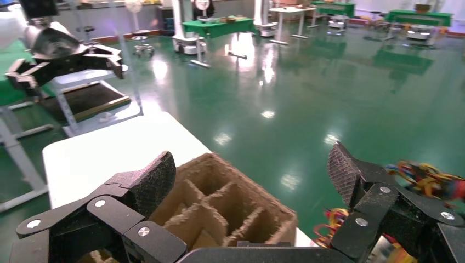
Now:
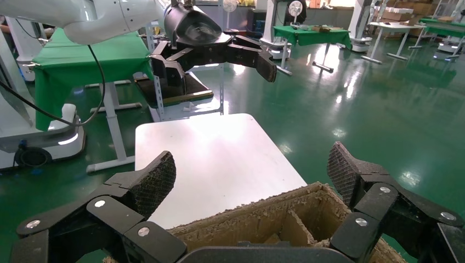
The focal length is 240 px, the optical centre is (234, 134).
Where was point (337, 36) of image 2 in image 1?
[244, 25]
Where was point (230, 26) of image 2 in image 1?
[140, 26]
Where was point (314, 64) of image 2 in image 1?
[230, 54]
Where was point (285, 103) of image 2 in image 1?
[209, 95]
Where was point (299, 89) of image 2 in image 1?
[219, 80]
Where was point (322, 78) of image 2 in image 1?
[239, 66]
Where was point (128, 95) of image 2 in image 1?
[35, 119]
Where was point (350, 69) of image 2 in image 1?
[263, 54]
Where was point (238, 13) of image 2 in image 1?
[146, 12]
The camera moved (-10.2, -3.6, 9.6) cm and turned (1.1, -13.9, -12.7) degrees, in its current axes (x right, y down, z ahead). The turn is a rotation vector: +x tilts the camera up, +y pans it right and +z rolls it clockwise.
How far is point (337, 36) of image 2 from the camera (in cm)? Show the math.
In image 1: (244, 25)
Lens distortion: small
With the camera's turn undone = (244, 25) rotated by (-1.1, 13.9, 12.7) degrees = (328, 37)
Disparity in x = 328 − 337 = -9 px, too small to triangulate
Estimated depth ≈ 360.9 cm
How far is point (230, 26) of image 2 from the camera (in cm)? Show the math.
In image 1: (140, 26)
Lens distortion: small
With the camera's turn undone = (140, 26) rotated by (-1.1, 13.9, 12.7) degrees = (226, 26)
Disparity in x = 226 − 230 = -4 px, too small to triangulate
Estimated depth ≈ 557.1 cm
